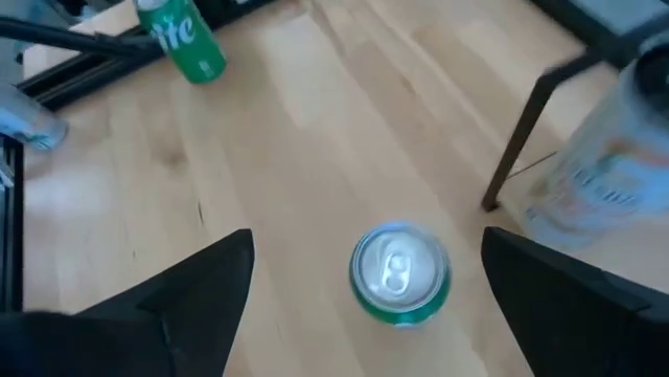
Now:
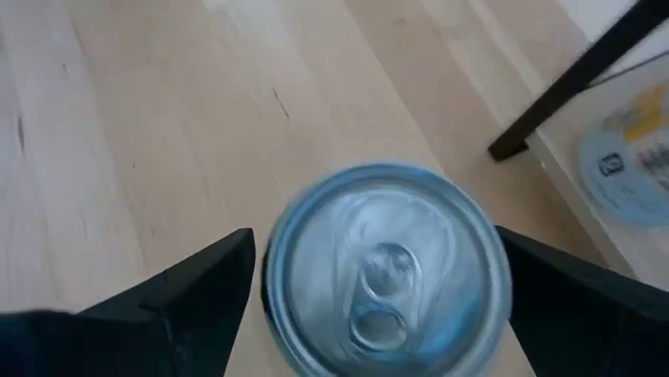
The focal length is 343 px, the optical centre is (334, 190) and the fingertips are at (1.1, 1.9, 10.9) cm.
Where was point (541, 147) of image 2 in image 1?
[503, 204]
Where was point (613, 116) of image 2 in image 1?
[529, 187]
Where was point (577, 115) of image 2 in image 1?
[519, 185]
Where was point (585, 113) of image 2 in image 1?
[521, 186]
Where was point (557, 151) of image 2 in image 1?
[514, 206]
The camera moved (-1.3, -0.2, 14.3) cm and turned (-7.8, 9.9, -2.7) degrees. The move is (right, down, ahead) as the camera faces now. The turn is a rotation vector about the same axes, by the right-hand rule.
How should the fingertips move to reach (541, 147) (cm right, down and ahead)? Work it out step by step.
In image 1: (503, 204)
Lens distortion: small
Without the rotation = (503, 204) rotated by (7.8, -9.9, 2.7) degrees = (435, 164)
Parallax in x = 435 - 541 = -106 px
Pixels from centre = 435 - 334 = 101 px
Depth = (focal length · move right - pixels from centre · move ahead) / parallax = (343 · (-1.3) - 101 · 14.3) / (-106) = (-445.9 - 1444.3) / (-106) = -1890.2 / (-106) = 17.8 cm
Right of the camera ≈ 10.9 cm
Down from the camera ≈ -2.3 cm
From the fingertips = (right, down, depth) - fingertips = (10.9, -2.3, 17.8) - (1.1, 1.9, 10.9) = (9.8, -4.2, 6.9) cm
Between the fingers? no
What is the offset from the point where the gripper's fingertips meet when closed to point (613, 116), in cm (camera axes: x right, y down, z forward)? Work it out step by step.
In image 1: (529, 187)
Lens distortion: small
Without the rotation = (529, 187) rotated by (7.8, -9.9, 2.7) degrees = (459, 149)
Parallax in x = 459 - 613 = -154 px
Pixels from centre = 459 - 334 = 125 px
Depth = (focal length · move right - pixels from centre · move ahead) / parallax = (343 · (-1.3) - 125 · 14.3) / (-154) = (-445.9 - 1787.5) / (-154) = -2233.4 / (-154) = 14.5 cm
Right of the camera = (x - centre x) · depth / focal length = (613 - 334) · 14.5 / 343 = 11.8 cm
Down from the camera = (y - centre y) · depth / focal length = (116 - 190) · 14.5 / 343 = -3.1 cm
From the fingertips = (right, down, depth) - fingertips = (11.8, -3.1, 14.5) - (1.1, 1.9, 10.9) = (10.7, -5.0, 3.6) cm
Between the fingers? no
